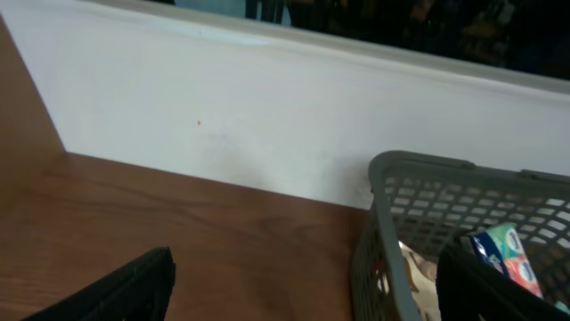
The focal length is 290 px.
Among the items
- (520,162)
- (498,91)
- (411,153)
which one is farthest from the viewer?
(520,162)

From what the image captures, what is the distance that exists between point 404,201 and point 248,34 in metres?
0.390

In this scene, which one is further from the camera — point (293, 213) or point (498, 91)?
point (293, 213)

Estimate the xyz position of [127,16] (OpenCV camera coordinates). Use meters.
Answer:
(-0.272, -0.247, 0.489)

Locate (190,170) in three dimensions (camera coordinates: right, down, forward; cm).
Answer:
(-24.0, 2.4, 71.7)

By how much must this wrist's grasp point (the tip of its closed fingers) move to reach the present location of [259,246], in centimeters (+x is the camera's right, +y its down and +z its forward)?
(-5.7, 14.6, 51.2)

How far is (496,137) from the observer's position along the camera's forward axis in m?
0.553

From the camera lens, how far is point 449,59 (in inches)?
20.03

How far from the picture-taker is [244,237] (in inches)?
24.29

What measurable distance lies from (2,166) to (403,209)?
30.64 inches

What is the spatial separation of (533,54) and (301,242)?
0.549m

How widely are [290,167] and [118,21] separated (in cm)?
42.9

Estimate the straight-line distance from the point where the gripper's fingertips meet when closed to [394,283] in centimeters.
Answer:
23.4

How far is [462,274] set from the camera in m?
0.071

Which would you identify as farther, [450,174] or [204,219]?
[204,219]

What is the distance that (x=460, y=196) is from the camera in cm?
48.5

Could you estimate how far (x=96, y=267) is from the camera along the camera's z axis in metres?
0.526

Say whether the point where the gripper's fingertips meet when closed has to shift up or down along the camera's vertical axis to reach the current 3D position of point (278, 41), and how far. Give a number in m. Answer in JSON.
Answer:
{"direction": "up", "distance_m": 0.235}

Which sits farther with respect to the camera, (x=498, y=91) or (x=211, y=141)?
(x=211, y=141)

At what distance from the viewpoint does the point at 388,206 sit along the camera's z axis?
0.362 metres

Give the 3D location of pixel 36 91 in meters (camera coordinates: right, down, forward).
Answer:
(-0.534, -0.148, 0.608)

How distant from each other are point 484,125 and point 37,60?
0.875m

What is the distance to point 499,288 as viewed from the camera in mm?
61

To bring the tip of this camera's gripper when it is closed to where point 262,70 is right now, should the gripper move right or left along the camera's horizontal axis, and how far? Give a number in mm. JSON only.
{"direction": "left", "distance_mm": 44}

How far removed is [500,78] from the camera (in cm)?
49.2

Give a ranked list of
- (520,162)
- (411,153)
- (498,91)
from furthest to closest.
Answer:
(520,162) > (498,91) > (411,153)

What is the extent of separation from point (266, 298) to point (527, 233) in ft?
1.614
